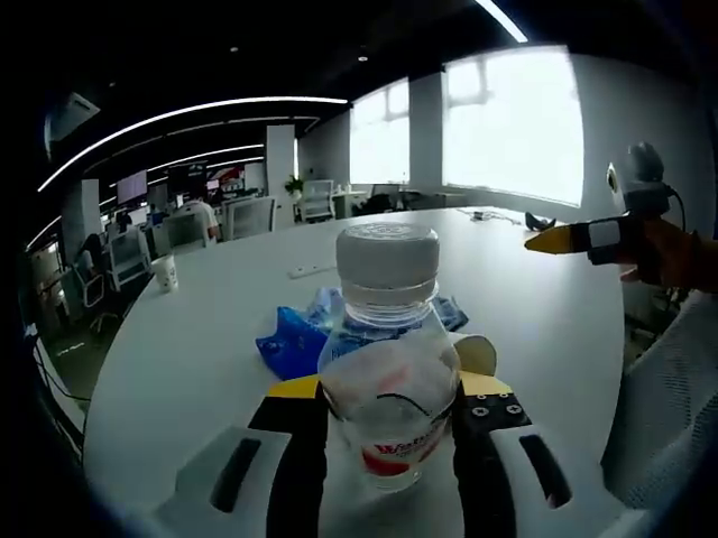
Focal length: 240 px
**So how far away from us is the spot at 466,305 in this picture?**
14.6 in

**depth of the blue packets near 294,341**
10.2 in

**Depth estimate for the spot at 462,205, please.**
97.4 in

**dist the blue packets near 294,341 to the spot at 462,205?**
101.8 in

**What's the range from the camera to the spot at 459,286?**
17.2 in

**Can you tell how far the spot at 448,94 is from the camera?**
90.3 in

